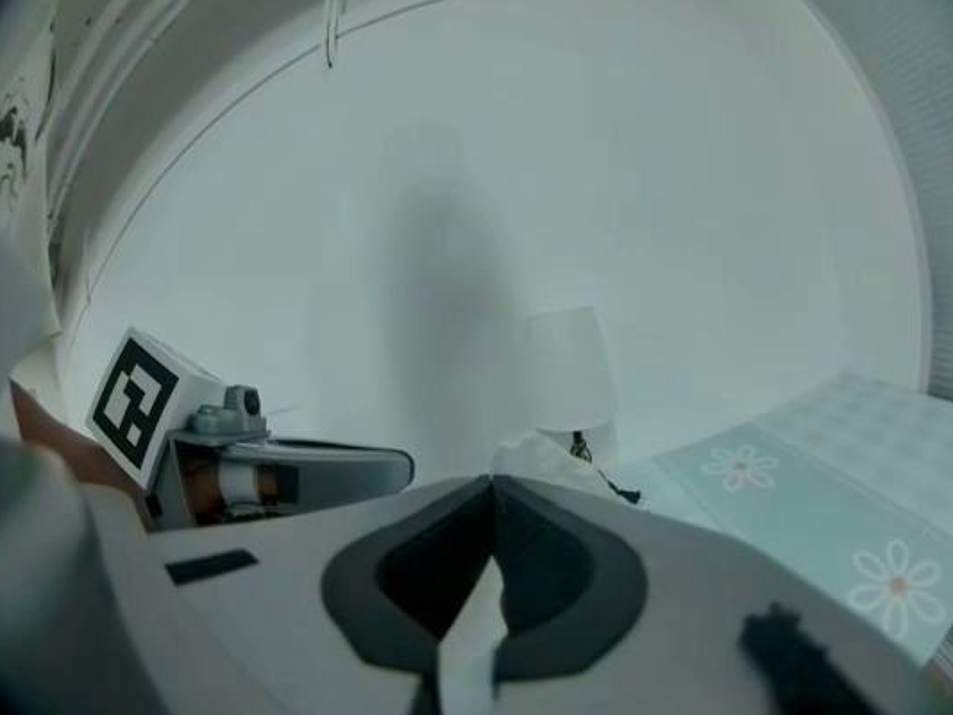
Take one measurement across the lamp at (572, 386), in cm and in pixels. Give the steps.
Real span: about 12.4 cm
Edges: (532, 394), (613, 379)
Span in the image = sqrt((613 - 532)^2 + (394 - 379)^2) = 82 px
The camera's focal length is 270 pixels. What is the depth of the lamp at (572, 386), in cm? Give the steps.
Distance from the camera = focal length * real span / span in the image = 270 * 12.4 / 82 = 40.8 cm
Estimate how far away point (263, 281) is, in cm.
57.2
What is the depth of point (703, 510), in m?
0.352
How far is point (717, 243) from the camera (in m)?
0.494
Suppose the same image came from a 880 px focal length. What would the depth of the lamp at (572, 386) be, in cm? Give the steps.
Distance from the camera = focal length * real span / span in the image = 880 * 12.4 / 82 = 133.1 cm
